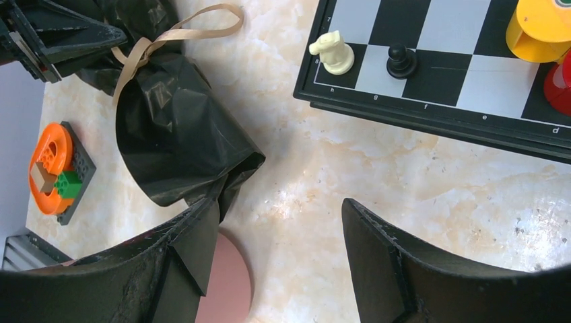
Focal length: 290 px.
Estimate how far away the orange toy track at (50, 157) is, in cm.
48.7
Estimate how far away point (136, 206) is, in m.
0.41
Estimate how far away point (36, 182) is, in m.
0.47
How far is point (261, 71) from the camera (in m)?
0.31
